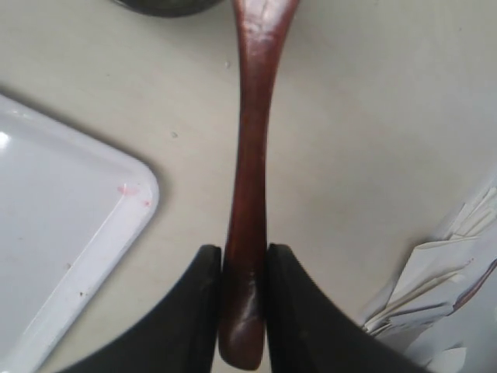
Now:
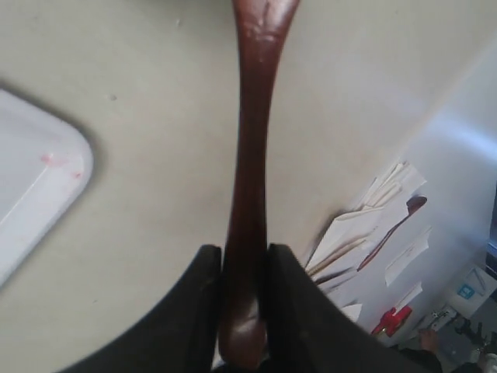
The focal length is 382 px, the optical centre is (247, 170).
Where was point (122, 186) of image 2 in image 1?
[187, 213]
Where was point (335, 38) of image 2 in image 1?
[390, 63]
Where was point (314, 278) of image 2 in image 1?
[398, 313]
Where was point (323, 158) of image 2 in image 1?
[393, 183]
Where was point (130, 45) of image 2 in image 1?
[187, 90]
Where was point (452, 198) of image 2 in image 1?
out of view
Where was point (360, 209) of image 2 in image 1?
[448, 238]
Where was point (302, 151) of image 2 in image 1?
[367, 176]
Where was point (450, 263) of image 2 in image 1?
out of view
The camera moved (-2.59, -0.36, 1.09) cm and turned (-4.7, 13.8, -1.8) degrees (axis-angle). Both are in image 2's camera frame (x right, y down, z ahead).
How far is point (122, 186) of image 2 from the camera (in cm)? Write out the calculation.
In image 1: (187, 213)
Lens distortion: small
Without the rotation = (187, 213) rotated by (4.7, -13.8, 1.8) degrees = (87, 180)
Disparity in x = 87 - 122 = -35 px
Pixels from centre = 87 - 247 = -160 px
Depth = (focal length * move right - pixels from centre * move ahead) / disparity = (382 * (-2.59) - (-160) * 1.09) / (-35) = (-989.38 - (-174.4)) / (-35) = -814.98 / (-35) = 23.3 cm
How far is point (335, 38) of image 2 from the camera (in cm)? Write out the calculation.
In image 1: (390, 63)
Lens distortion: small
Without the rotation = (390, 63) rotated by (4.7, -13.8, 1.8) degrees = (298, 39)
Disparity in x = 298 - 335 = -37 px
Pixels from centre = 298 - 247 = 51 px
Depth = (focal length * move right - pixels from centre * move ahead) / disparity = (382 * (-2.59) - 51 * 1.09) / (-37) = (-989.38 - 55.59) / (-37) = -1044.97 / (-37) = 28.2 cm
